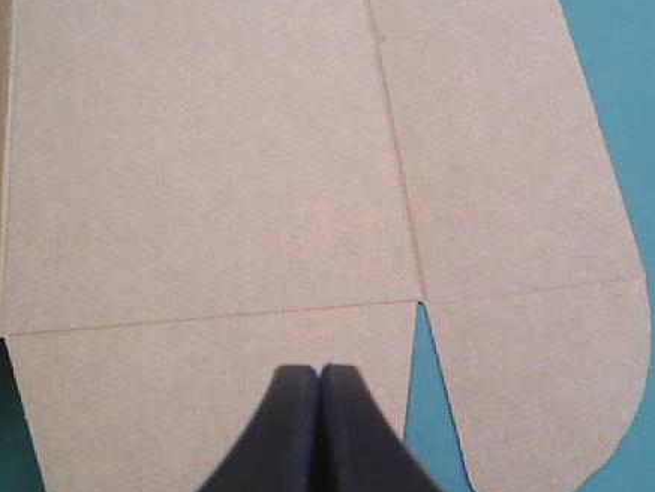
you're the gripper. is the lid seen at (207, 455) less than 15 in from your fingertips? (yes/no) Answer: Yes
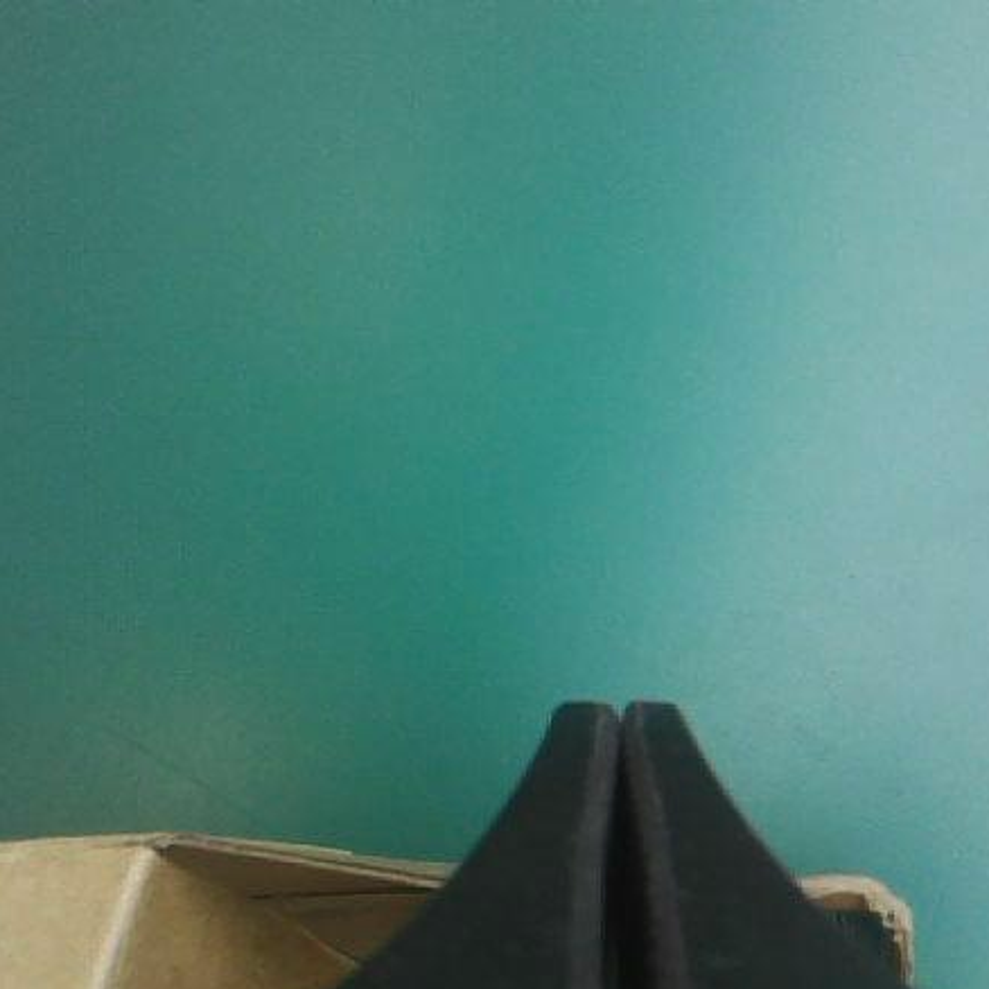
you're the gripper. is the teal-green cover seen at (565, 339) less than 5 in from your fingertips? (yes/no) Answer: No
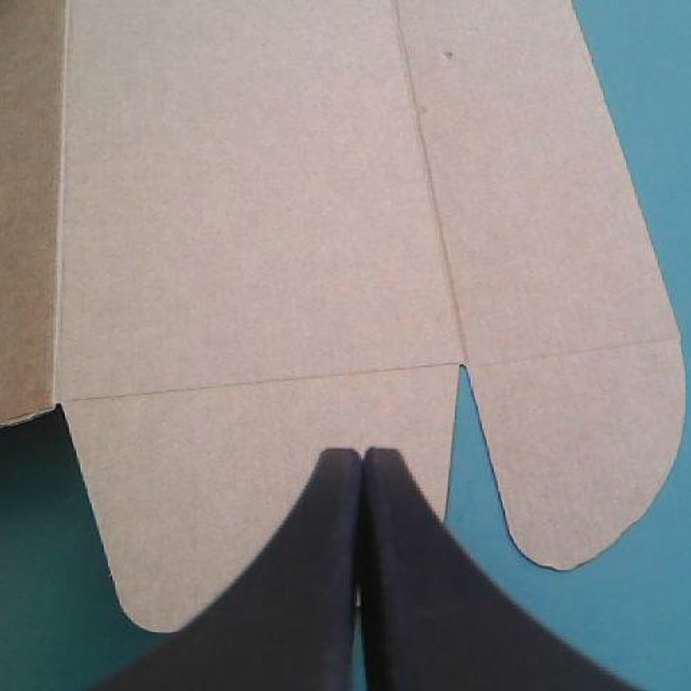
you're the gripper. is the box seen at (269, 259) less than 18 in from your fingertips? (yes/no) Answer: Yes
